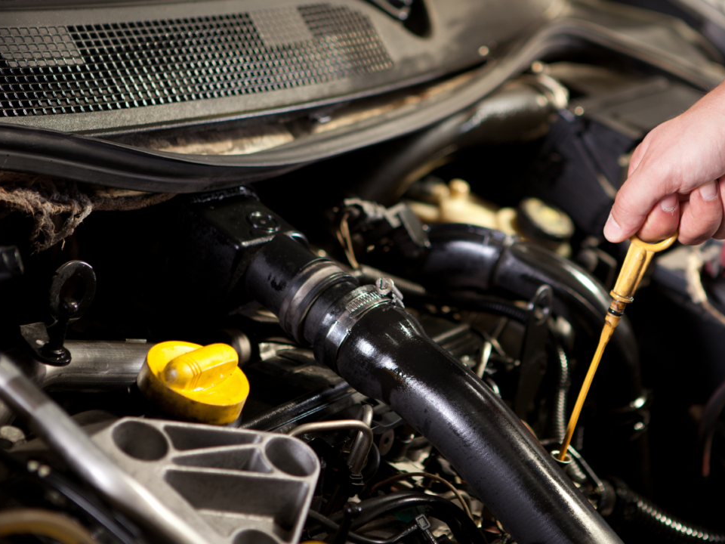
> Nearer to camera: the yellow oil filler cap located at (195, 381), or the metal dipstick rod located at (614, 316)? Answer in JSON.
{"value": "yellow oil filler cap"}
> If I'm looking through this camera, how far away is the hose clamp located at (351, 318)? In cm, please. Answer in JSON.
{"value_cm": 61.8}
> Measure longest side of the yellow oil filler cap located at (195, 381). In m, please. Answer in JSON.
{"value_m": 0.065}
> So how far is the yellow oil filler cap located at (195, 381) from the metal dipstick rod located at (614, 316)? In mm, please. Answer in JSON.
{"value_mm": 283}
